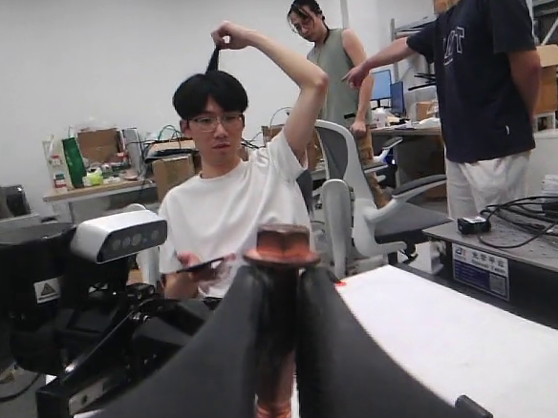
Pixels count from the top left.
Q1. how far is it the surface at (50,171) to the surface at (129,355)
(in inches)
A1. 101.7 in

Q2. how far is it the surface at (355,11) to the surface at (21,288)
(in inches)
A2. 188.8 in

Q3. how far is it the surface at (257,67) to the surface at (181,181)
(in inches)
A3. 86.0 in

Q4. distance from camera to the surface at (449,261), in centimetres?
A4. 84.2 cm

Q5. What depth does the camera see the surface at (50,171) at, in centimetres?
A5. 258.2 cm

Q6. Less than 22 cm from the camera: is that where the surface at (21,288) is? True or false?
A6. false

